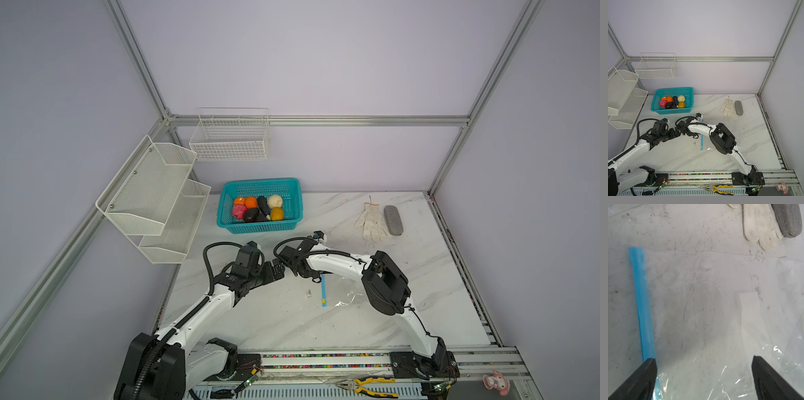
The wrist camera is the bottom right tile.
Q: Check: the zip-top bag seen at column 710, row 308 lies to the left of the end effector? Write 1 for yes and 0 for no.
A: 0
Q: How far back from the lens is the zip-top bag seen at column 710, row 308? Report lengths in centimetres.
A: 17.1
